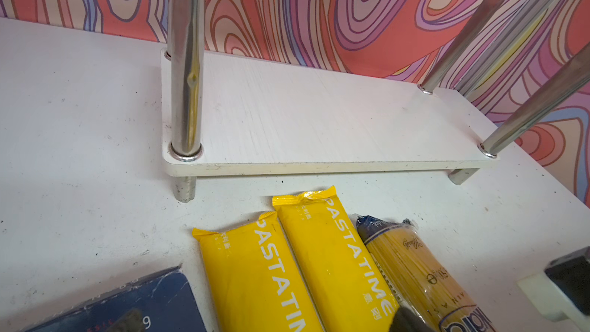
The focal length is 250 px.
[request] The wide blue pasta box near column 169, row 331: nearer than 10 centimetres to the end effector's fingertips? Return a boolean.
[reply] true
